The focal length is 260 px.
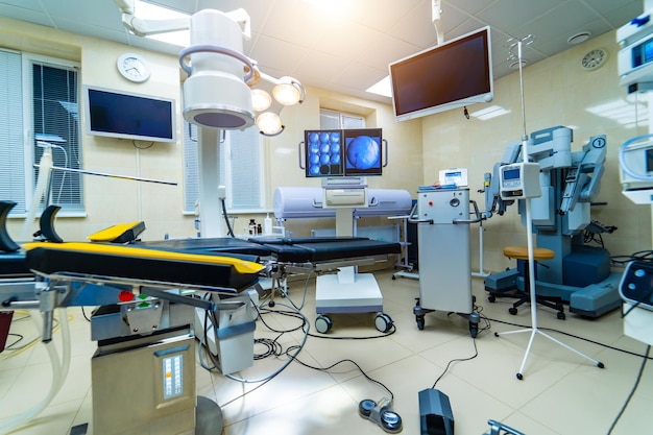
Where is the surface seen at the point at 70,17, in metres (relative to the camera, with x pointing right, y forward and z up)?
(-2.46, 2.47, 1.92)

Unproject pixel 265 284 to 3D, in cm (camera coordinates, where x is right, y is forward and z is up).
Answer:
(-67, 282, -73)

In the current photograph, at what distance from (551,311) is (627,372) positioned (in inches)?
42.4

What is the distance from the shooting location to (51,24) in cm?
257

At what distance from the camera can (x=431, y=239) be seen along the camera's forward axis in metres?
2.12

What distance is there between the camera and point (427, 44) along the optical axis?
3.11 m

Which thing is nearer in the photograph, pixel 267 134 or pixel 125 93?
pixel 267 134

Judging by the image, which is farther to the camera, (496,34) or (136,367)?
(496,34)

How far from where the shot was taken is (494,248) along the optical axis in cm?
392

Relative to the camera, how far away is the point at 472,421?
1.19 metres

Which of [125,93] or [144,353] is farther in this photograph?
[125,93]

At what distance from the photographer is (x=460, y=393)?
4.51ft

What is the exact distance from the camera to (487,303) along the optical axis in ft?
9.04

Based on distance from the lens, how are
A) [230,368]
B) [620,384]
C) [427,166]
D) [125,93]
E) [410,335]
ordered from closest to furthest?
[230,368]
[620,384]
[410,335]
[125,93]
[427,166]

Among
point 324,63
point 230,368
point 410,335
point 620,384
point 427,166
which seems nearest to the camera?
point 230,368

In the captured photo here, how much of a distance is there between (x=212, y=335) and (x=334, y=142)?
191 cm

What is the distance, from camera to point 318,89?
399 cm

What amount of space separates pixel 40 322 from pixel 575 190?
13.0ft

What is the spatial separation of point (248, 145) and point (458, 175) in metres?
2.81

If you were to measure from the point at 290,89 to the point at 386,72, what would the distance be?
102 inches

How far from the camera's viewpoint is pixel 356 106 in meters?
4.49

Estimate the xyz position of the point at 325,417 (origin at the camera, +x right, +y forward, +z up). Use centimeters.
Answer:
(0, 123, -96)

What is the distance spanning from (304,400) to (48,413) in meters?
1.28
